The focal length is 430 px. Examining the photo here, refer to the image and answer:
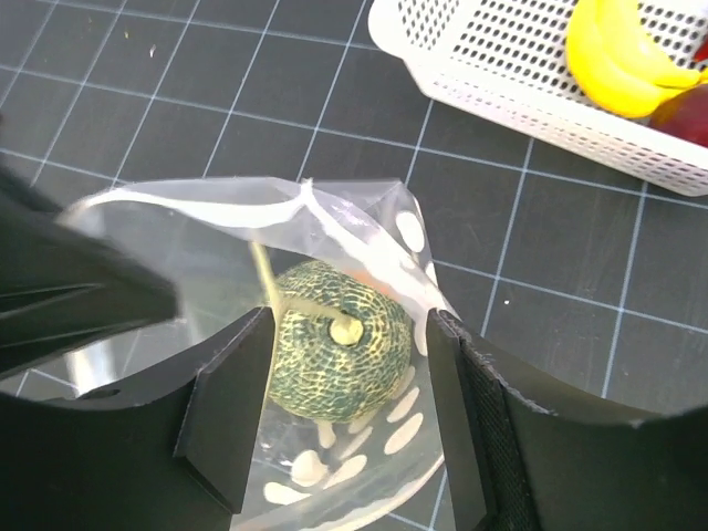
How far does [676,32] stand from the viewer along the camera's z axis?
0.407 m

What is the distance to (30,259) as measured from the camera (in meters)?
0.143

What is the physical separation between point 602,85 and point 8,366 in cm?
43.0

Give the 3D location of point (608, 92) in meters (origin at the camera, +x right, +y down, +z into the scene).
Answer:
(0.211, -0.144, 0.358)

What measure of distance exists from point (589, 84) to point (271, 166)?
30.4 centimetres

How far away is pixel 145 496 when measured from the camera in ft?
0.212

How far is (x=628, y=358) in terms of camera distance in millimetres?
352

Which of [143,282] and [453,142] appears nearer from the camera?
[143,282]

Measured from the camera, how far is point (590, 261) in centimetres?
37.6

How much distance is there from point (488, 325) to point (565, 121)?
0.177m

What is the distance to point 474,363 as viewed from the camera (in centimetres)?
9.9

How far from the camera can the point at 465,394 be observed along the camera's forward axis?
0.337ft

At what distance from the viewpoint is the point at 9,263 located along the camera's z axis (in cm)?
14.0

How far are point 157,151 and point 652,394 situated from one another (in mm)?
531

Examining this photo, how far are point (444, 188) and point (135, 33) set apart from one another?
1.418 ft

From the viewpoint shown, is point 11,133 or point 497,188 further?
point 11,133

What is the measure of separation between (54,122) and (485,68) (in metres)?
0.501

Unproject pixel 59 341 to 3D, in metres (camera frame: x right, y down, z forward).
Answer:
(-0.112, 0.029, 0.162)

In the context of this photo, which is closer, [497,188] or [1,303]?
[1,303]

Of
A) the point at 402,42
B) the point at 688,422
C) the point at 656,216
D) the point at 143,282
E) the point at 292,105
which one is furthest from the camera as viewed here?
the point at 292,105

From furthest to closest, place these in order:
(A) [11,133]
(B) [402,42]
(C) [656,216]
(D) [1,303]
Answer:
(A) [11,133]
(C) [656,216]
(B) [402,42]
(D) [1,303]

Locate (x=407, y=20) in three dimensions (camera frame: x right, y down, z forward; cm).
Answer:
(4.6, -21.8, 38.3)

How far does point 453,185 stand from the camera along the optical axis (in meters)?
0.414
